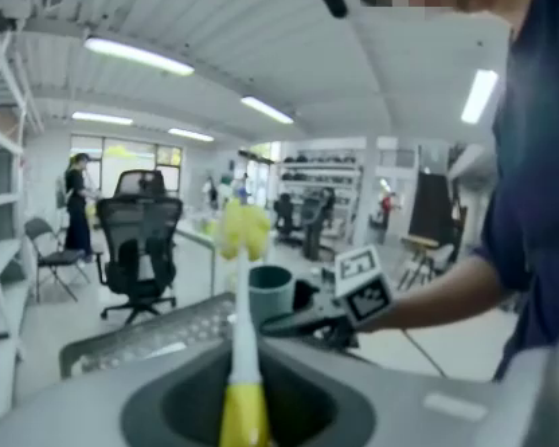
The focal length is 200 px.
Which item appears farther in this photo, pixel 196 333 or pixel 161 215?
pixel 161 215

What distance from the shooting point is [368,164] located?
4043mm

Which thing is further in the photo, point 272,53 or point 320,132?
point 320,132

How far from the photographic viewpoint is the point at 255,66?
2455 millimetres

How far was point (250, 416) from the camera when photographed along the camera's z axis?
61mm

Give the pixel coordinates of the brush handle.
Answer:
(243, 427)

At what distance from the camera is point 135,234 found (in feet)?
3.34

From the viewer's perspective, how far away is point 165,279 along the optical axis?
3.987 ft

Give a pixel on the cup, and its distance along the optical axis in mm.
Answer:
(273, 294), 265 mm

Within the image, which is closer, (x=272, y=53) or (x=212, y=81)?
(x=272, y=53)

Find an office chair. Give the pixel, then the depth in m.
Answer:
(136, 247), 1.064 m

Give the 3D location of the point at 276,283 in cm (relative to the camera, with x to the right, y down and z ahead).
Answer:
(-0.4, 10.7, 34.9)

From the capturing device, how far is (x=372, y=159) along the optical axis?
4.01 metres

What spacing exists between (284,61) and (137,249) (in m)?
2.81

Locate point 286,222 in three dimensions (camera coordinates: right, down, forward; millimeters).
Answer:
(156, -29, 4264)

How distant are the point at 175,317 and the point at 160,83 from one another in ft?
12.47

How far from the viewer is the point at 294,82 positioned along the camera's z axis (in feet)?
9.39

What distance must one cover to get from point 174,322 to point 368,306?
564mm

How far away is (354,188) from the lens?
3.94 meters

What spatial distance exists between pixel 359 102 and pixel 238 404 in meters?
3.90
